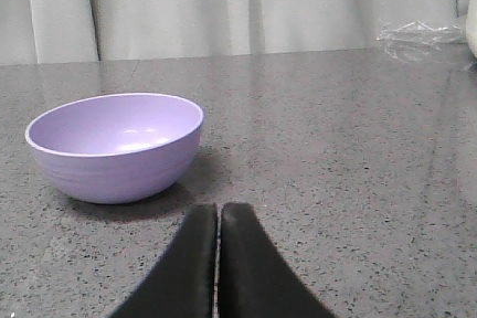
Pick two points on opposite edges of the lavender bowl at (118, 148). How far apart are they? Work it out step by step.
Real size ≈ 11.6 cm
Endpoints: (34, 156), (199, 141)
Size in the image = sqrt((199 - 34)^2 + (156 - 141)^2) = 166 px
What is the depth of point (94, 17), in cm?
84.0
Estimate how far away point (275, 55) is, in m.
0.833
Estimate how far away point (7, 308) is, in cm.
30.8
